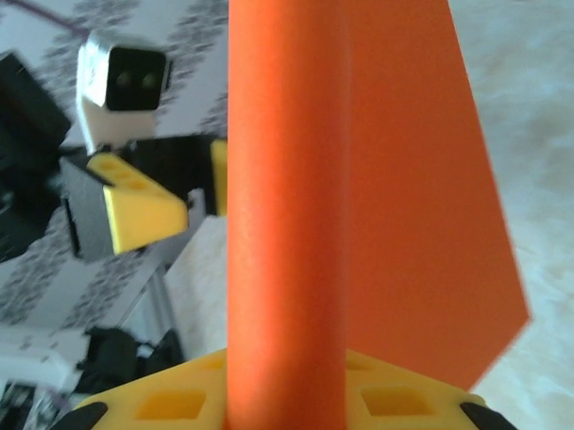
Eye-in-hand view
Depth estimate for the spot at pixel (x=295, y=381), please.
A: 2.1 inches
B: 1.3 inches
C: 0.5 inches
D: 0.8 inches
A
Please compute the straight-line distance between the spot at pixel (x=563, y=77) and the spot at pixel (x=383, y=393).
A: 15.9 inches
B: 9.9 inches
C: 6.2 inches
A
Camera distance of the spot at pixel (x=514, y=228)?
A: 28.2 inches
B: 12.4 inches
C: 8.3 inches
D: 18.7 inches
B
From this vantage point, how far off is the spot at pixel (x=22, y=360)?
A: 16.4 inches
B: 44.0 inches
C: 10.0 inches
D: 26.9 inches
A
how far away is the spot at pixel (x=375, y=409) from the camera in this shot
A: 2.8 inches
B: 8.4 inches
C: 4.8 inches
A
How far is the spot at pixel (x=383, y=393) from where the picture was taken?
A: 4.9 inches
B: 2.8 inches
B
